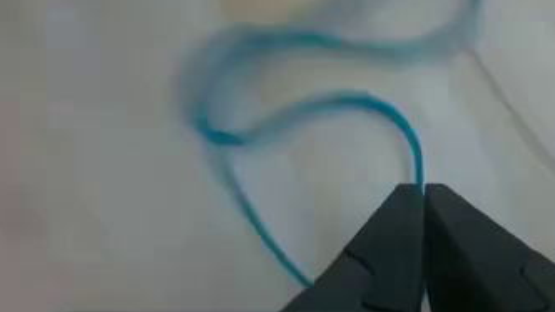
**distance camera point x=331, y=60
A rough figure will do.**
139 mm.

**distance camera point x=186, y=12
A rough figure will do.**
147 mm.

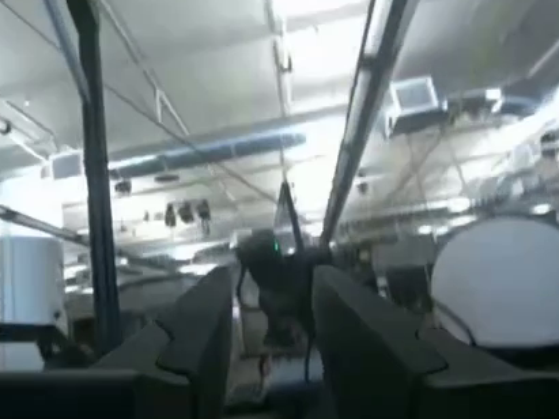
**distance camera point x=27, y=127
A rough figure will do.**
3327 mm.

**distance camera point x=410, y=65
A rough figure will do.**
3600 mm.

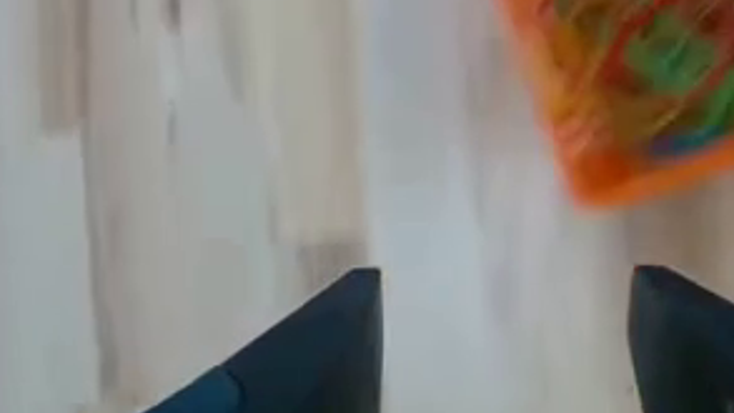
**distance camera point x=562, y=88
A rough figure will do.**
248 mm.

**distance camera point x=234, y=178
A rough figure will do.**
342 mm.

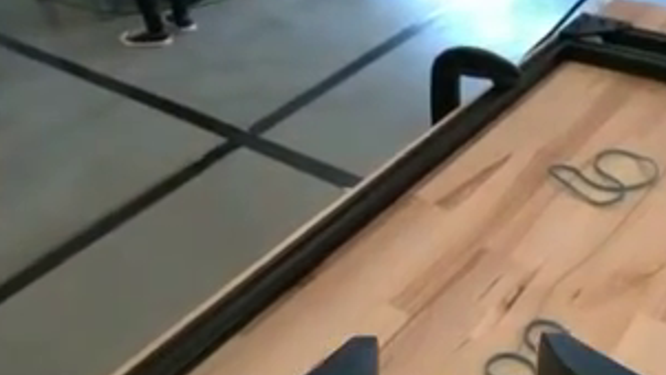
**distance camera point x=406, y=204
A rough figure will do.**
618 mm.

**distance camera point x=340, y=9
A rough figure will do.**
3409 mm.

